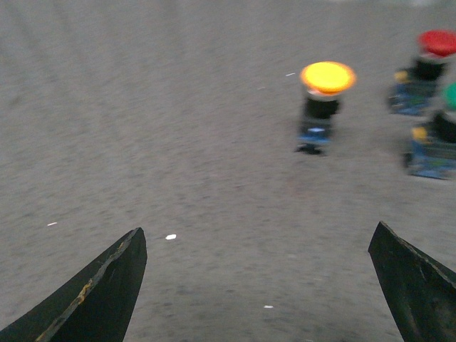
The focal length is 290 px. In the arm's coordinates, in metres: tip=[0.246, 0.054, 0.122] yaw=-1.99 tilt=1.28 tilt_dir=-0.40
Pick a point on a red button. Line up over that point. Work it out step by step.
Red button: at (437, 42)
Going straight down, the gripper lands at: (248, 320)
Offset right in the image: about 0.191 m
Offset up in the image: about 0.225 m
Image right, in the arm's axes = (cos(yaw), sin(yaw)) = (cos(-1.99), sin(-1.99)) = (-0.407, -0.913)
Image up, in the arm's axes = (-sin(yaw), cos(yaw)) = (0.913, -0.407)
Move = offset right * image right + offset up * image up = 0.191 * (-0.407, -0.913) + 0.225 * (0.913, -0.407) = (0.128, -0.266) m
New position = tip + move = (0.246, 0.054) + (0.128, -0.266) = (0.374, -0.212) m
Distance to move = sqrt(0.128^2 + (-0.266)^2) = 0.295 m
Already lined up (within 0.02 m)? 0.295 >= 0.02, so no
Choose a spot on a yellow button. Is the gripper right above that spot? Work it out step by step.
Yellow button: at (330, 78)
Going straight down, the gripper lands at: (248, 320)
Offset right in the image: about 0.075 m
Offset up in the image: about 0.169 m
Image right, in the arm's axes = (cos(yaw), sin(yaw)) = (cos(-1.99), sin(-1.99)) = (-0.407, -0.913)
Image up, in the arm's axes = (-sin(yaw), cos(yaw)) = (0.913, -0.407)
Move = offset right * image right + offset up * image up = 0.075 * (-0.407, -0.913) + 0.169 * (0.913, -0.407) = (0.124, -0.137) m
New position = tip + move = (0.246, 0.054) + (0.124, -0.137) = (0.370, -0.083) m
Distance to move = sqrt(0.124^2 + (-0.137)^2) = 0.185 m
Lined up (within 0.02 m)? 0.185 >= 0.02, so no
